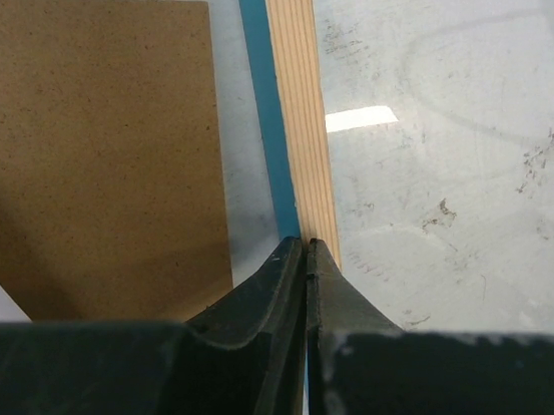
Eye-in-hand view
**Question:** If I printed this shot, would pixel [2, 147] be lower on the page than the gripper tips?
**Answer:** No.

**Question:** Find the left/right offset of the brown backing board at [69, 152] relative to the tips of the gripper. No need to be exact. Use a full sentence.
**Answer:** For the fingers to line up with the brown backing board at [69, 152], the hand should shift 7 cm to the left.

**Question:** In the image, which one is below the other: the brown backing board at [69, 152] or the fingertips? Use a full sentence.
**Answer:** The fingertips appear below the brown backing board at [69, 152] in the image.

